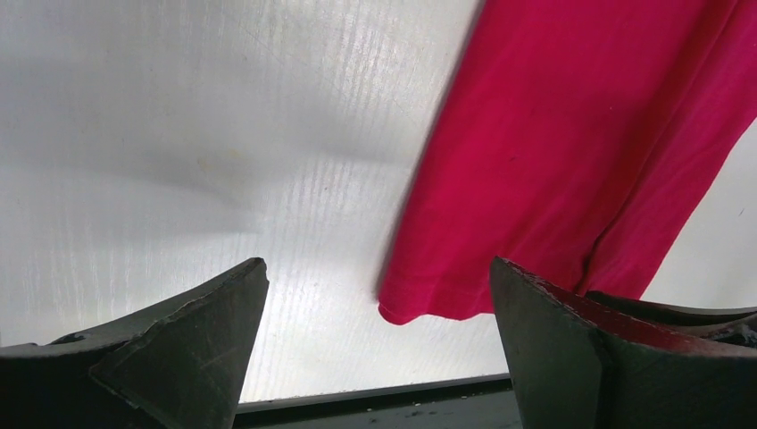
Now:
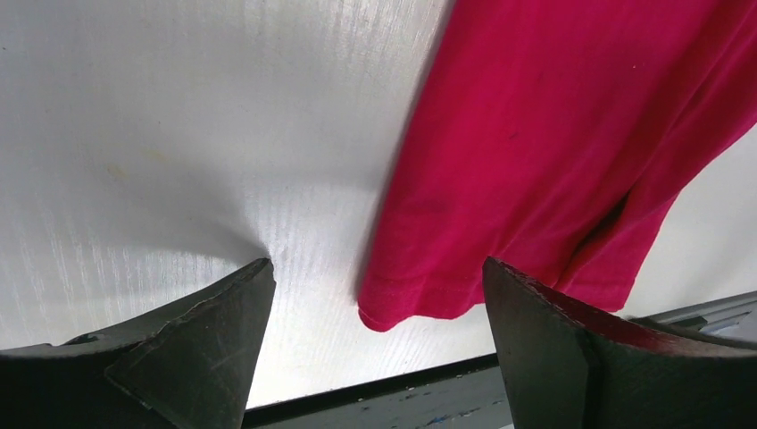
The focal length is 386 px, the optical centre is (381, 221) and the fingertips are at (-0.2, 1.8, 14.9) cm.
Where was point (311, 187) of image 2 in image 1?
[345, 189]
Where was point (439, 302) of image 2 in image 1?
[450, 303]
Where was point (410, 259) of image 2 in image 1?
[425, 259]
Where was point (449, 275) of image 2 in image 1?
[458, 279]
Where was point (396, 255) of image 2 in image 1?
[414, 253]
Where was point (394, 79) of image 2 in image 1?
[414, 108]
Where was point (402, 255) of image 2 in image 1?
[419, 254]
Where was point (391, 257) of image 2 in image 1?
[410, 255]
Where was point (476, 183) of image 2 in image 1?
[482, 196]
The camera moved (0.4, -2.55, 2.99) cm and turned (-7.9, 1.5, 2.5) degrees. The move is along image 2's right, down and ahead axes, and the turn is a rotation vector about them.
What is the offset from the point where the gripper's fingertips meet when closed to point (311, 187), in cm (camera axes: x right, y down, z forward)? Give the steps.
Match in image 1: (345, 189)
Lens distortion: small
With the camera's turn undone = (345, 189) rotated by (7.9, -1.5, -2.5) degrees = (331, 136)
Disparity in y = 136 - 187 = -51 px
Pixels from centre = 136 - 221 = -85 px
Depth = (focal length * move down - pixels from centre * move ahead) / disparity = (386 * (-2.55) - (-85) * 2.99) / (-51) = (-984.3 - (-254.15)) / (-51) = -730.15 / (-51) = 14.3 cm
Right of the camera = (x - centre x) * depth / focal length = (311 - 381) * 14.3 / 386 = -2.6 cm
Down from the camera = (y - centre y) * depth / focal length = (187 - 221) * 14.3 / 386 = -1.3 cm
Offset = (right, down, depth) - fingertips = (-2.6, -1.3, 14.3) - (-0.2, 1.8, 14.9) = (-2.4, -3.1, -0.6) cm
Between the fingers? no
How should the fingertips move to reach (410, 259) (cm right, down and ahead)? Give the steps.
Match in image 1: (425, 259)
Lens distortion: small
With the camera's turn undone = (425, 259) rotated by (7.9, -1.5, -2.5) degrees = (415, 204)
Disparity in y = 204 - 259 = -55 px
Pixels from centre = 204 - 221 = -17 px
Depth = (focal length * move down - pixels from centre * move ahead) / disparity = (386 * (-2.55) - (-17) * 2.99) / (-55) = (-984.3 - (-50.83)) / (-55) = -933.47 / (-55) = 17.0 cm
Right of the camera = (x - centre x) * depth / focal length = (410 - 381) * 17.0 / 386 = 1.3 cm
Down from the camera = (y - centre y) * depth / focal length = (259 - 221) * 17.0 / 386 = 1.7 cm
Offset = (right, down, depth) - fingertips = (1.3, 1.7, 17.0) - (-0.2, 1.8, 14.9) = (1.5, -0.1, 2.1) cm
Between the fingers? maybe
